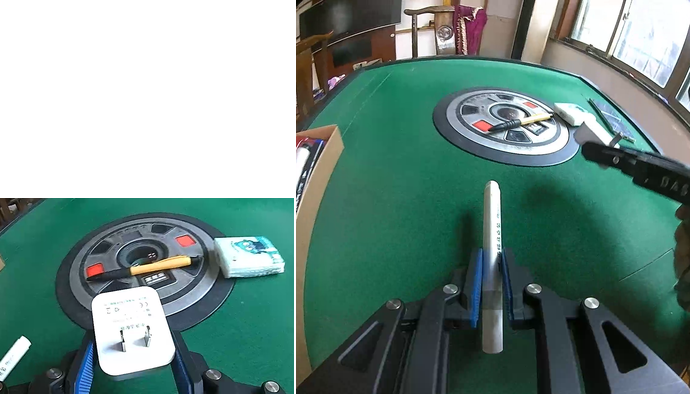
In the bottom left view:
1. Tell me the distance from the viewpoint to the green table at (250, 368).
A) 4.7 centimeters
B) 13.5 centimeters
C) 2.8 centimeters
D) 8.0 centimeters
B) 13.5 centimeters
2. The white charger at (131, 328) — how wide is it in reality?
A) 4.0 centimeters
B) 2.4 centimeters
A) 4.0 centimeters
